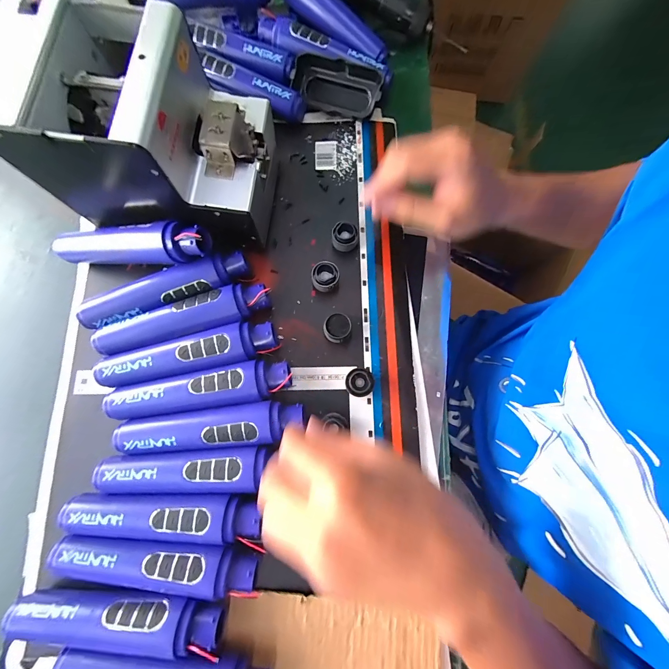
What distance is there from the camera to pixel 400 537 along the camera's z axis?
0.506 ft

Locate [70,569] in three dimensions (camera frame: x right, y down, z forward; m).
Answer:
(-0.220, 0.196, 0.248)

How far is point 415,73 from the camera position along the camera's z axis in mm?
398

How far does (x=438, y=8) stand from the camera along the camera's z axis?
1014 mm

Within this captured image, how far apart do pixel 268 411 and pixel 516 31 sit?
4.879ft

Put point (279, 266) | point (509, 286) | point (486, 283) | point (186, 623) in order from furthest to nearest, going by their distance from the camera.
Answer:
1. point (509, 286)
2. point (486, 283)
3. point (279, 266)
4. point (186, 623)

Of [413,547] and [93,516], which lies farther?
[93,516]

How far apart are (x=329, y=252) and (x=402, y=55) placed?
0.997 feet

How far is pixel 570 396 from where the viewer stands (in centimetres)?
26.2

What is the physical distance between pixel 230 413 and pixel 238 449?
3.4cm

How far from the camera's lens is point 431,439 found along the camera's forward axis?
0.968 feet

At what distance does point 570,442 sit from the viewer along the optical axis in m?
0.26

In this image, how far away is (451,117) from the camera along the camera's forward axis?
108.5 centimetres

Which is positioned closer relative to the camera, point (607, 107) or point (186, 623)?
point (186, 623)

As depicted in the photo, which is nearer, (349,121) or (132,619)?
(132,619)

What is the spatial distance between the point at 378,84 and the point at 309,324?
11.74 inches

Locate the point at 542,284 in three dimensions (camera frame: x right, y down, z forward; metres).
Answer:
(0.755, -0.182, 1.079)

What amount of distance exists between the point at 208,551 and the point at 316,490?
166 millimetres

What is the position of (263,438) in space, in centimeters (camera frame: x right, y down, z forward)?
(-6.6, 9.6, 27.3)

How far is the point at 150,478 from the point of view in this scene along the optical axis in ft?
0.85

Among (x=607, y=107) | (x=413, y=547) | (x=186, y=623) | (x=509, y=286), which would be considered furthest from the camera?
(x=607, y=107)

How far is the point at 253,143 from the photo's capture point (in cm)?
28.0

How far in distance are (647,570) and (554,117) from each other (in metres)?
1.76
